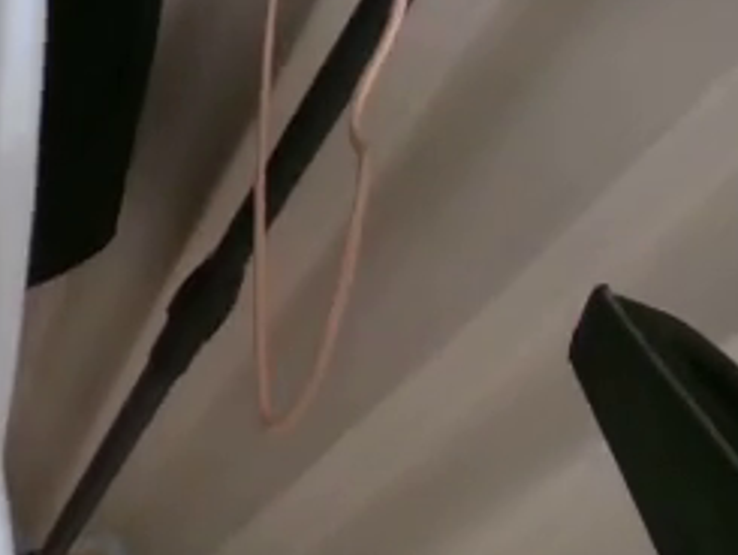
Need depth of point (682, 152) from the camera. In centimetres, please.

74.7 centimeters

Distance to point (555, 393) exceeds distance to point (591, 58) by how much in centimetres?

19.7 centimeters

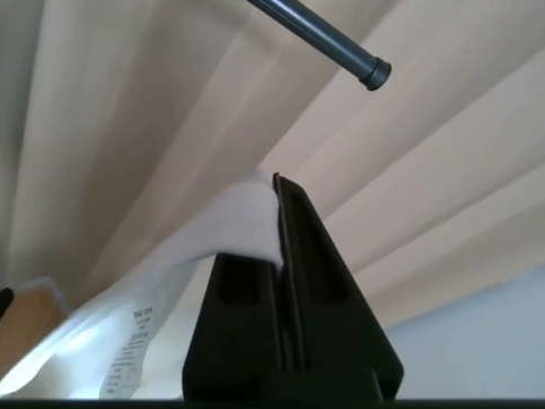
Need depth of point (59, 216) from the camera. In centimetres, please.

87.4 centimeters

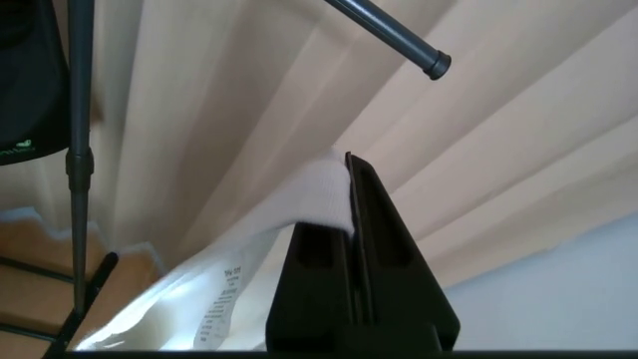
Need depth of point (468, 226) from the camera. In centimetres, please.

82.3 centimeters

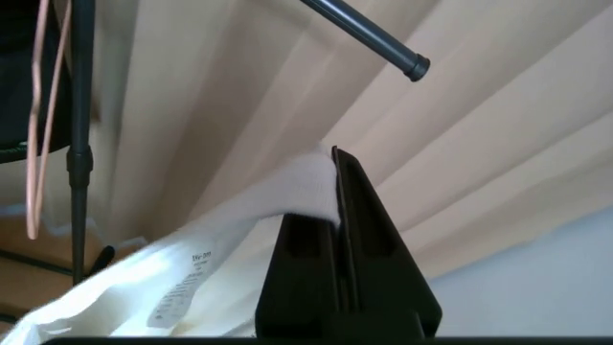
Need depth of point (414, 172) from the camera. In centimetres, please.

73.2 centimeters

